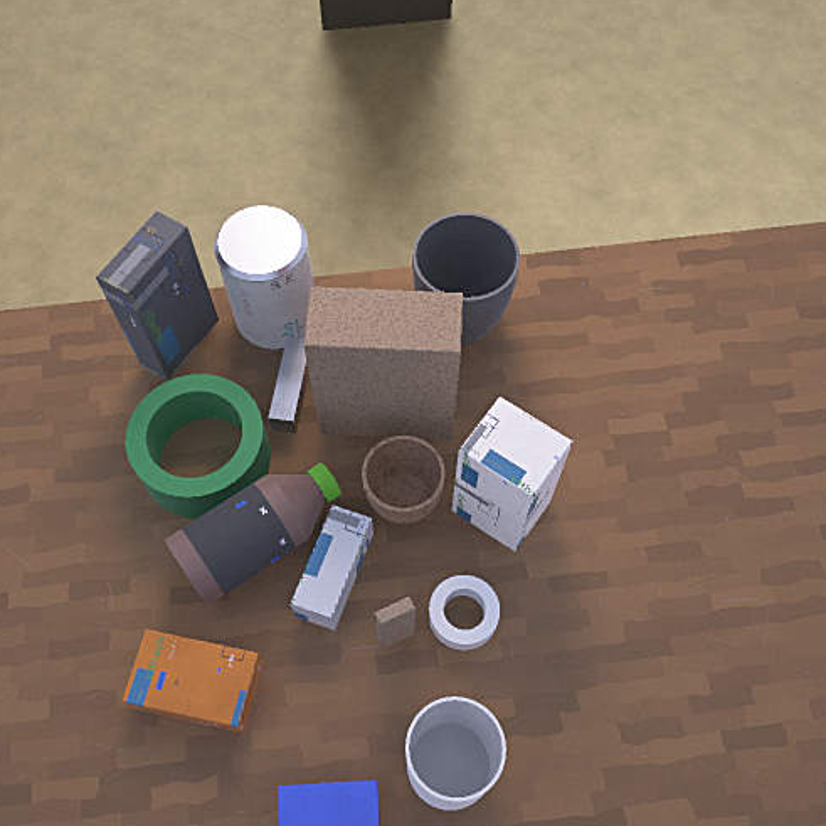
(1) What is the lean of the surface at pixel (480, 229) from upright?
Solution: 1 degree
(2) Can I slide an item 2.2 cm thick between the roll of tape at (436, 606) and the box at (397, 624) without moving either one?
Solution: no
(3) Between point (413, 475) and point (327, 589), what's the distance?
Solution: 12.9 cm
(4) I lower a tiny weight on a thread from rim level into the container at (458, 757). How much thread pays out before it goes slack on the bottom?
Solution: 9.3 cm
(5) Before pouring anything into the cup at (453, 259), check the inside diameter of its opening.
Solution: 8.1 cm
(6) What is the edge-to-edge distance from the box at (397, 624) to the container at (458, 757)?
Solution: 6.5 cm
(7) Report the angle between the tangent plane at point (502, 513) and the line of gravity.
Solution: 0 degrees
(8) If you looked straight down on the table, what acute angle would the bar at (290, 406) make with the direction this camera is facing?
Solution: 7 degrees
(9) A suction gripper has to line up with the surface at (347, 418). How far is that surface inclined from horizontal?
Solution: 90 degrees
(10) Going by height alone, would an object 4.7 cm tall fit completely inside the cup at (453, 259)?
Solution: yes
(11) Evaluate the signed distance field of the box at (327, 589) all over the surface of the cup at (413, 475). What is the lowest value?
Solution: 0.8 cm
